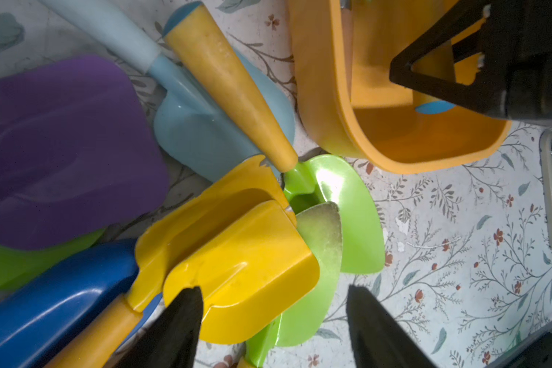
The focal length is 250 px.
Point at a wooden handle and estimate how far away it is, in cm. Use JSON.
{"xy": [194, 37], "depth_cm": 11.2}
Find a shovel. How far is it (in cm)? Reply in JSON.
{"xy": [326, 179], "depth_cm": 18.7}
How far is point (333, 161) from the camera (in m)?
0.186
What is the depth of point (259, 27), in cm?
17.1
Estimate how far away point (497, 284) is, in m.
0.287
